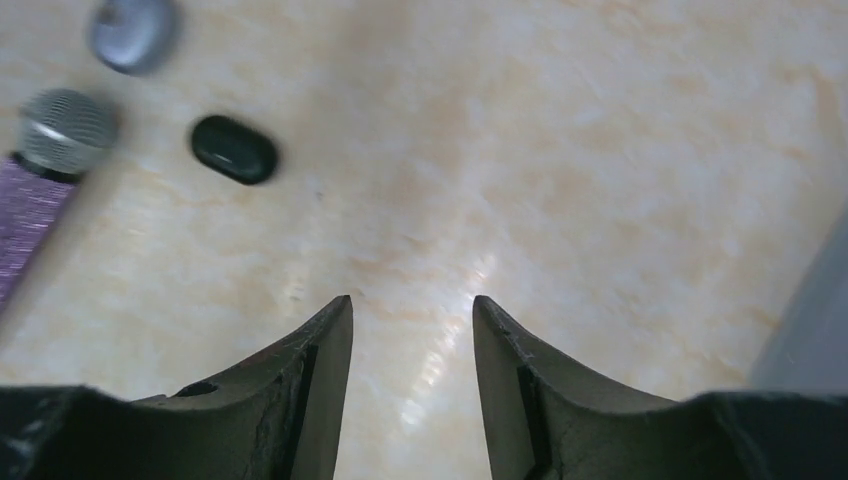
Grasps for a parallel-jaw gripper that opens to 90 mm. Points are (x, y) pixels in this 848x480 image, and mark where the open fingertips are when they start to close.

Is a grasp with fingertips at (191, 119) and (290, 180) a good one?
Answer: Yes

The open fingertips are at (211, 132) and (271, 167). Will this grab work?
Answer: No

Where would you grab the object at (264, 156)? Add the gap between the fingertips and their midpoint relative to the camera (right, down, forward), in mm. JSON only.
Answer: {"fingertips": [[224, 188], [257, 115]], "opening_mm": 61, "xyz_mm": [-139, -69, 326]}

